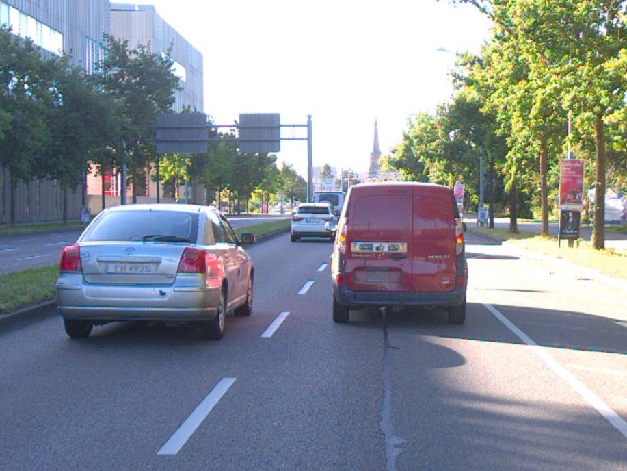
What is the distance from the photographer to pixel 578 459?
6638 mm

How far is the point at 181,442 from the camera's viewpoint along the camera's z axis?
23.5 ft

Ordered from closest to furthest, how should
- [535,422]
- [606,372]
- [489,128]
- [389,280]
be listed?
[535,422]
[606,372]
[389,280]
[489,128]

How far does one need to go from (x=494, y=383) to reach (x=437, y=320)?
5.14 meters

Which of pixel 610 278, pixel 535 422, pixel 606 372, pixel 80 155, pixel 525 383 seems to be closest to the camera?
pixel 535 422

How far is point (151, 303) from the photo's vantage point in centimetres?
1104

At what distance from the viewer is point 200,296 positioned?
11.3 metres

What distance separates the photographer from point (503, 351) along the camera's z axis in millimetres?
11531

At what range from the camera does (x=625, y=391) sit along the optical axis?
9.15 meters

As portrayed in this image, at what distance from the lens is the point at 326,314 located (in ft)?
50.4

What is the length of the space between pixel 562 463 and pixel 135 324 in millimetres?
5683

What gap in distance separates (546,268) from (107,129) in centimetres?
4910

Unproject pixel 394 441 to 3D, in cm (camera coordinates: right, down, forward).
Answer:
(53, 127, 715)

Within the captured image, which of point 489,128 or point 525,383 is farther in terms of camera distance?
point 489,128

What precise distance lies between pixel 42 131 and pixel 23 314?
52.0 m

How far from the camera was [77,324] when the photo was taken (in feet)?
36.6

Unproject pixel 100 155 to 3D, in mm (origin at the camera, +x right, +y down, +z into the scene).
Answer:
(-15047, -5399, 79728)

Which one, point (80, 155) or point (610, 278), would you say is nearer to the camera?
point (610, 278)

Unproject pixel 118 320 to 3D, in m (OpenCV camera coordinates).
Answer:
(-1.91, 0.79, 11.09)

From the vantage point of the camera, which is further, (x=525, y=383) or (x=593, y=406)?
(x=525, y=383)

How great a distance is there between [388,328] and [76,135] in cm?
6230

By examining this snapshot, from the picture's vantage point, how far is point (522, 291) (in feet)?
63.1

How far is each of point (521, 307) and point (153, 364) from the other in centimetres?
757
